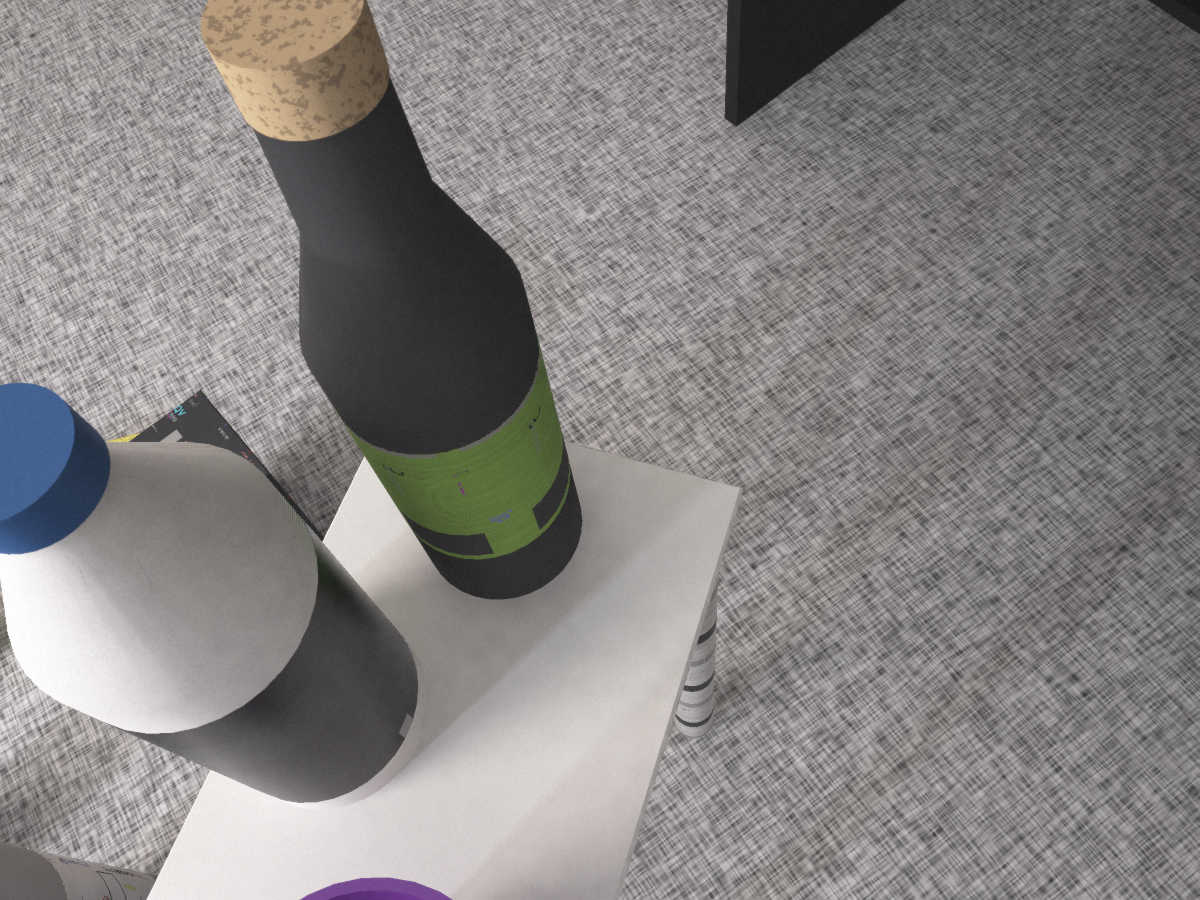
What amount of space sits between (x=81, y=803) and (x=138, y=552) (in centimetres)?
53.6

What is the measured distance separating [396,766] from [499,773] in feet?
0.11

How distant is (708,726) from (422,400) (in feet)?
1.40

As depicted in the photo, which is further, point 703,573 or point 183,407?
point 183,407

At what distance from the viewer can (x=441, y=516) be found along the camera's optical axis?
0.31 meters

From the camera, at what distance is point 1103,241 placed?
2.543 feet

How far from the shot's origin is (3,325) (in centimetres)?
83.4

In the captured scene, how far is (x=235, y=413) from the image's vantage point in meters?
0.77

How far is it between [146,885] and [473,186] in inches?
22.32

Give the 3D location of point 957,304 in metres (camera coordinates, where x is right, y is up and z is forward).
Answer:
(0.267, 0.108, 0.761)

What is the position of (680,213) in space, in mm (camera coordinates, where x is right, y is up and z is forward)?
(65, 191, 825)

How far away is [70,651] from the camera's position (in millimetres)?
214

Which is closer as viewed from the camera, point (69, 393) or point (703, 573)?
point (703, 573)

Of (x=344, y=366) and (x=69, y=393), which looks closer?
(x=344, y=366)

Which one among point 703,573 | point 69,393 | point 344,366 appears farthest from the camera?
point 69,393

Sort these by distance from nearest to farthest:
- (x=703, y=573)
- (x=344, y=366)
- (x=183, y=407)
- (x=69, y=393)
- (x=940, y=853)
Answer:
1. (x=344, y=366)
2. (x=703, y=573)
3. (x=940, y=853)
4. (x=183, y=407)
5. (x=69, y=393)

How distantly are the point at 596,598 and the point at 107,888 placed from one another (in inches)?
13.07

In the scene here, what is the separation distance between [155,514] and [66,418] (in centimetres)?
2.9

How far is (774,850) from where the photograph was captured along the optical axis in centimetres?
59.6

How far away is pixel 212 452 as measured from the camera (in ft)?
0.80

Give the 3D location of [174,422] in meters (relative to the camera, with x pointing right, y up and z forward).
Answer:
(-0.262, 0.017, 0.628)

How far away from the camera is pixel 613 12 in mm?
942

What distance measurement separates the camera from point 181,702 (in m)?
0.23
